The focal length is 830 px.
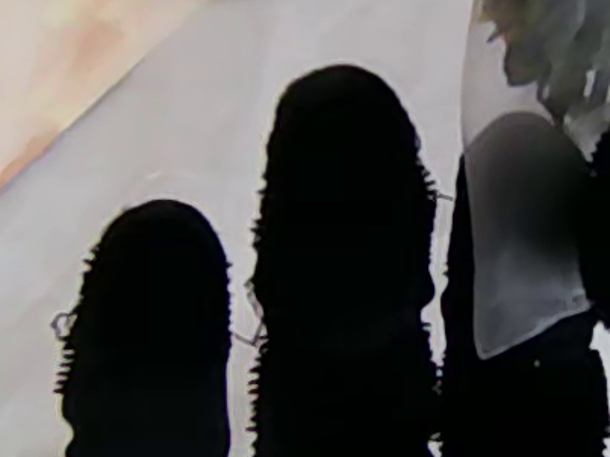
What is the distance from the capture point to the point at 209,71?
41.8cm

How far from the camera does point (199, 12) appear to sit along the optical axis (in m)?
0.44

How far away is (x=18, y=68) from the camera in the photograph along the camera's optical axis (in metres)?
0.35

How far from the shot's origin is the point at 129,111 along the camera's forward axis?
1.337 ft

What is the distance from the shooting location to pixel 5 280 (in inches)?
14.68

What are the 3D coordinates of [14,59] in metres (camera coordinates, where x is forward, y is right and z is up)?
(0.348, -0.109, 0.065)

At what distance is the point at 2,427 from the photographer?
344mm

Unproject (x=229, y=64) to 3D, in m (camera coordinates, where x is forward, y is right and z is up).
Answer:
(0.419, -0.034, 0.080)

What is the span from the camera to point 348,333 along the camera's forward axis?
9.6 cm

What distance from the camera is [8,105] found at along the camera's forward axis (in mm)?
361

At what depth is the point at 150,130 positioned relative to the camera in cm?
40.1

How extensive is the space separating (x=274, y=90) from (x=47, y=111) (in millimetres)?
100

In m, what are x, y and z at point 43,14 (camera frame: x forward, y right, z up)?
(0.342, -0.097, 0.082)
